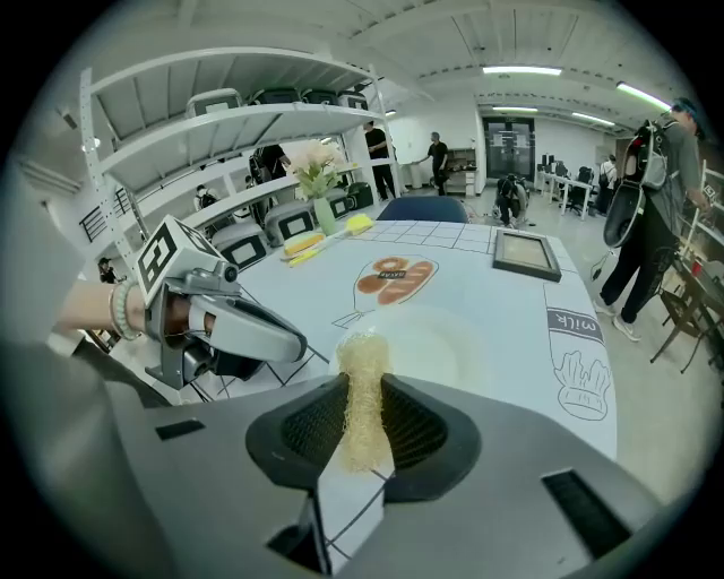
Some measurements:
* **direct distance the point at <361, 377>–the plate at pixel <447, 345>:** 0.106 m
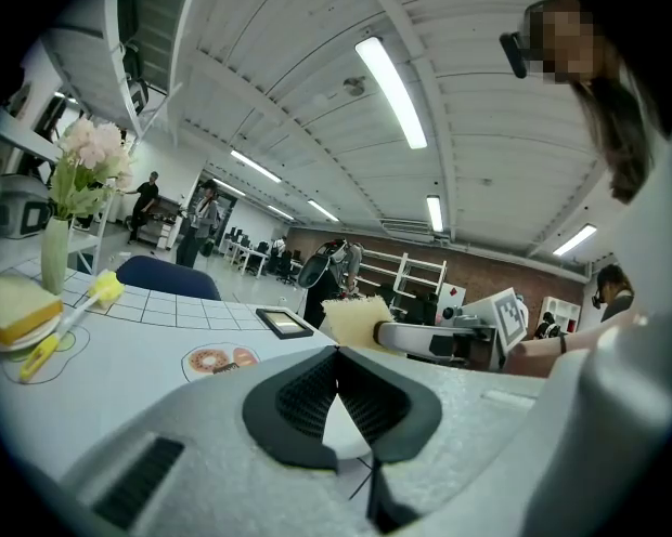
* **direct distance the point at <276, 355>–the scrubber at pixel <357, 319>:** 0.236 m
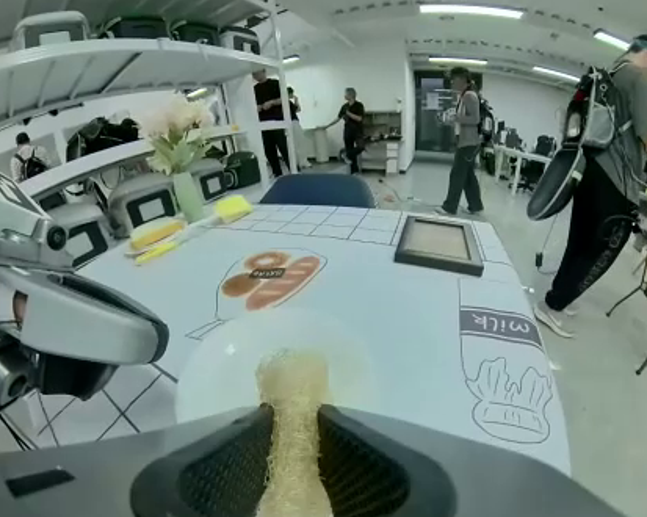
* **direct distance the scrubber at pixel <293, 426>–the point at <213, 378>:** 0.109 m
